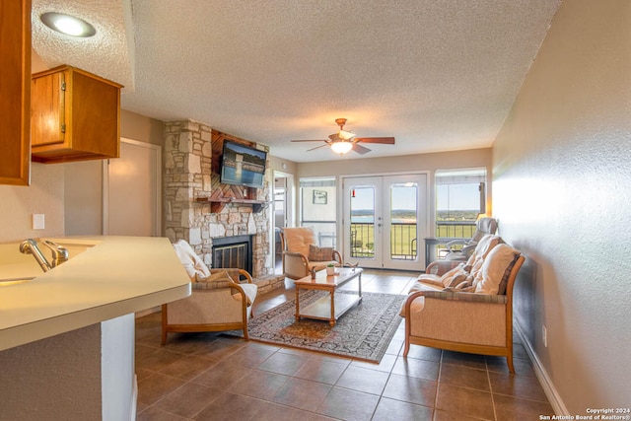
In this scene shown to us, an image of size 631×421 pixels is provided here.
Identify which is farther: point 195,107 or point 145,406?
point 195,107

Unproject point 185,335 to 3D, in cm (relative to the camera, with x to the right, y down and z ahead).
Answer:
(-131, 127, 325)

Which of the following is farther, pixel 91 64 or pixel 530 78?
pixel 530 78

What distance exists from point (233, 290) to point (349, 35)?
2.40m

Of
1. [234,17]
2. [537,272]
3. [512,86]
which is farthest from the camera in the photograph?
[512,86]

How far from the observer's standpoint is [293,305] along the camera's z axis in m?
4.25

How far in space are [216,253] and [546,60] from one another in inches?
171

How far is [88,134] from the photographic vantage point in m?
2.39

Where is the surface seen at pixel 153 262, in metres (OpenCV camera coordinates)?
(-0.69, 0.22, 1.37)

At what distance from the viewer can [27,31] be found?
1.13 meters

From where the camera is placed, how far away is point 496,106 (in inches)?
146

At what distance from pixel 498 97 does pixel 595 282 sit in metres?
2.55

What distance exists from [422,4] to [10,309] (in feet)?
7.44

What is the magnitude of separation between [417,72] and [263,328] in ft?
9.47

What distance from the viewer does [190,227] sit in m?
4.20

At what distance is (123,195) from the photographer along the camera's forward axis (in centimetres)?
387

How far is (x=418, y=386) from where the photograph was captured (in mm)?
2285

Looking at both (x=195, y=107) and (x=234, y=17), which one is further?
(x=195, y=107)

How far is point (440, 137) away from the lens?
5203mm

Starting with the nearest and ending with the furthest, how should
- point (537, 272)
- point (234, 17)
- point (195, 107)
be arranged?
point (234, 17) → point (537, 272) → point (195, 107)

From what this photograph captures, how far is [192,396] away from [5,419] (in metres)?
1.55

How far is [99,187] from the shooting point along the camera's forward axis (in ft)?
11.9

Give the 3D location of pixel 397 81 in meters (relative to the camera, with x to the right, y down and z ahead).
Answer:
(0.76, -1.20, 2.99)
